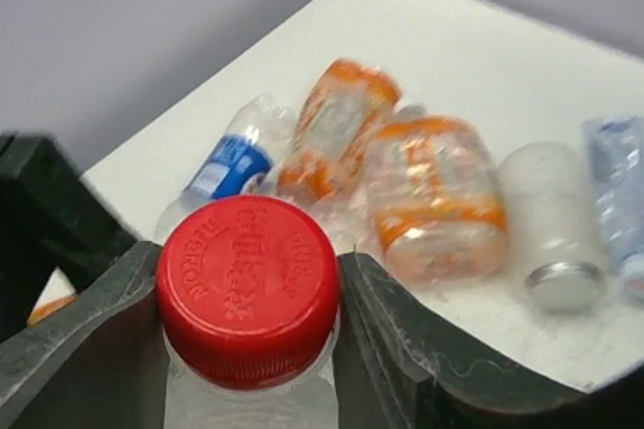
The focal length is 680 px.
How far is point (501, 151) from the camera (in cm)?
65.0
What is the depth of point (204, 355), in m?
0.109
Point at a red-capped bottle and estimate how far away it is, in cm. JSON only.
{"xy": [245, 268], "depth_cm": 11.4}
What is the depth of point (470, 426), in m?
0.054
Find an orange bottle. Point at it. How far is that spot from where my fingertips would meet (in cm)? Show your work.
Where the fingertips would meet: pixel (252, 260), depth ≈ 14.9 cm
Orange bottle: pixel (433, 187), depth ≈ 56.0 cm
Ahead = object depth − fingertip depth = 56.0 − 14.9 = 41.1 cm
Right of the fingertips ≈ 14.2 cm
Down from the fingertips ≈ -1.0 cm
Straight-line distance = √(ahead² + right² + down²) = √(41.1² + 14.2² + (-1.0)²) = 43.5 cm
